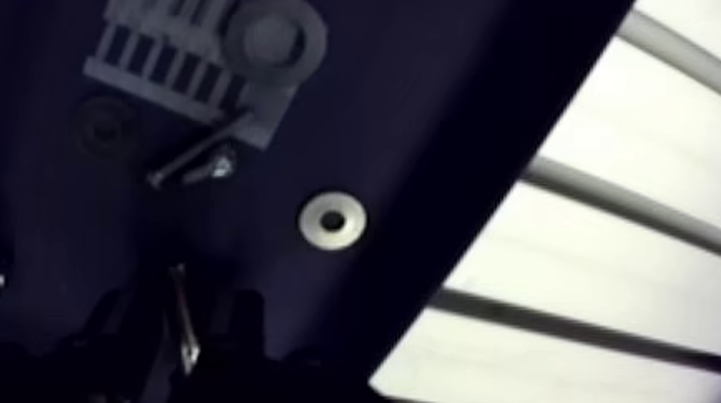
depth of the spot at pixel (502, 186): 14.4 cm
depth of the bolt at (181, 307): 16.9 cm
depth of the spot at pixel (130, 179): 15.9 cm
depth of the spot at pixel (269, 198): 16.7 cm
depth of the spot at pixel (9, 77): 13.8 cm
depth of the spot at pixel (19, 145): 15.0 cm
